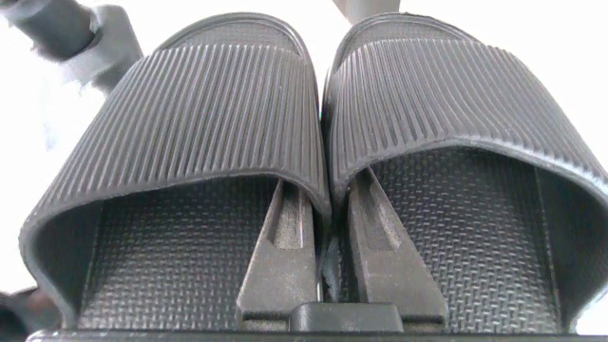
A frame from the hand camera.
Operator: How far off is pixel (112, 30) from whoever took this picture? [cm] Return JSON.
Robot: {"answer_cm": 34.4}
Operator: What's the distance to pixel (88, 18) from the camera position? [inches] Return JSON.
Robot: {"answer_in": 12.8}
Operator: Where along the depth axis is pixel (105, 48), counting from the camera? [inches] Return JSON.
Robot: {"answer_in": 13.3}
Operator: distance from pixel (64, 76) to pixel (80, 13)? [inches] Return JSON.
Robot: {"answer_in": 2.7}
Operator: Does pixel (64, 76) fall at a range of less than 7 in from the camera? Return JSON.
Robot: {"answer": false}
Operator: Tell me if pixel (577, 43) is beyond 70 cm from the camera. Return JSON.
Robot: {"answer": false}
